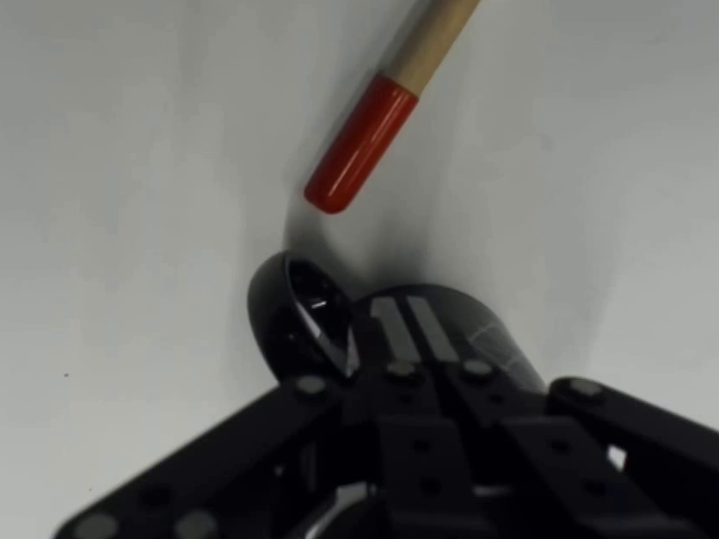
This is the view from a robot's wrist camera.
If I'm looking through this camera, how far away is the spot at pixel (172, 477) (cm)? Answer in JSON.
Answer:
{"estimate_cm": 9.1}
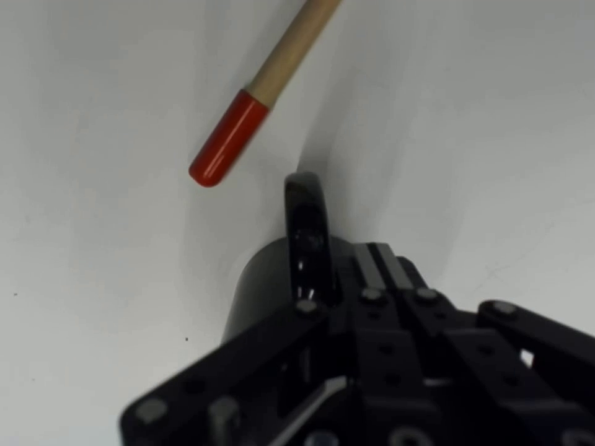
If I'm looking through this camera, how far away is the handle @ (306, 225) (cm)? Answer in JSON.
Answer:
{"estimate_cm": 16.4}
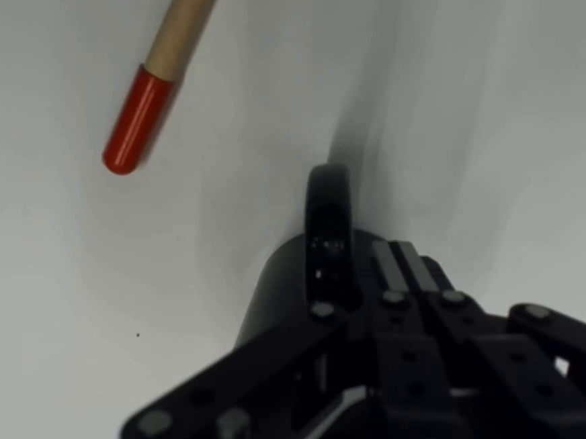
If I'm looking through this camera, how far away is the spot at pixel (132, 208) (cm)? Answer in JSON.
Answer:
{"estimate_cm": 23.9}
